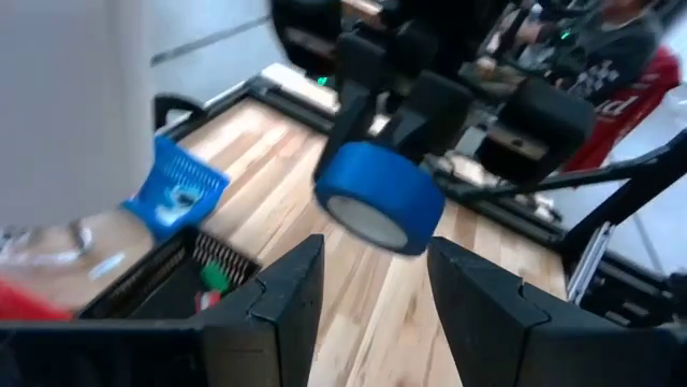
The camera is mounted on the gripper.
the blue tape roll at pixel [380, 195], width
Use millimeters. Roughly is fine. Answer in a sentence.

The width across the blue tape roll at pixel [380, 195] works out to 58 millimeters.

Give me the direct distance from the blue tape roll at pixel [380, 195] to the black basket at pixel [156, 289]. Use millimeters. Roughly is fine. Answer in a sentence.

The 3D distance between the blue tape roll at pixel [380, 195] and the black basket at pixel [156, 289] comes to 364 millimeters.

